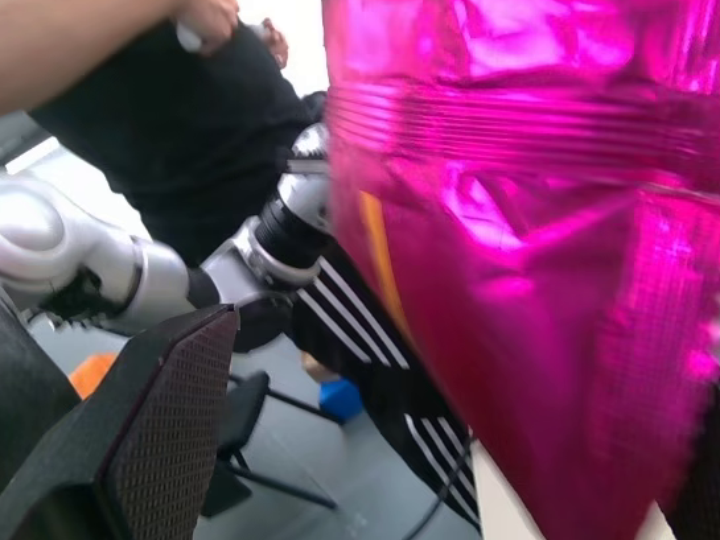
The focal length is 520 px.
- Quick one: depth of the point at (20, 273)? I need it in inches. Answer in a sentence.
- From the lens, the point at (20, 273) is about 10.0 inches away.
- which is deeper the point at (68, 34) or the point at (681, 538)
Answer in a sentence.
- From the camera's viewpoint, the farther of the point at (68, 34) and the point at (681, 538) is the point at (68, 34).
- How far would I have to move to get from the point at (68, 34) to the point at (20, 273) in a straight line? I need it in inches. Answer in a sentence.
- From the point at (68, 34) to the point at (20, 273) it is 14.4 inches.
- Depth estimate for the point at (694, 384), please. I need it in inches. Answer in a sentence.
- From where the picture was taken, the point at (694, 384) is about 2.5 inches away.
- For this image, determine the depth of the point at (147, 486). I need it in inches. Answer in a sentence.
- Along the camera's viewing axis, the point at (147, 486) is 2.5 inches out.
